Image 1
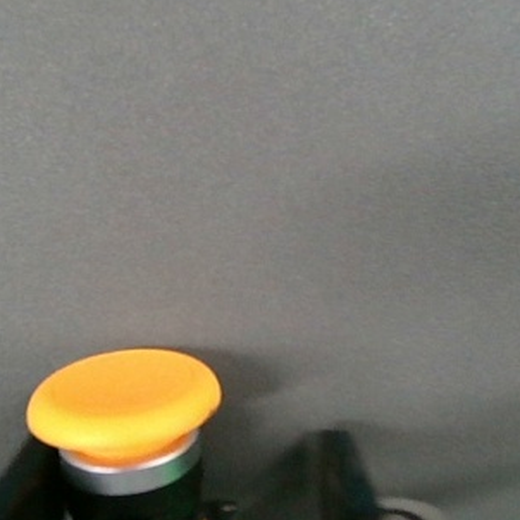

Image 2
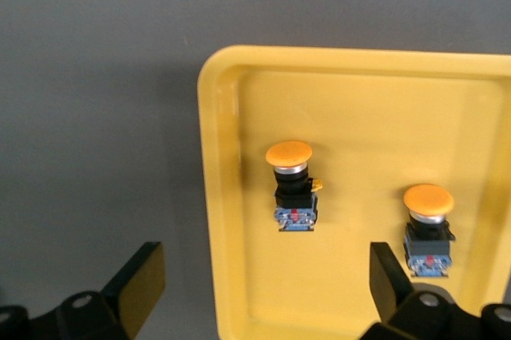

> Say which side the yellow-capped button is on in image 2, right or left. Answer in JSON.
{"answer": "right"}
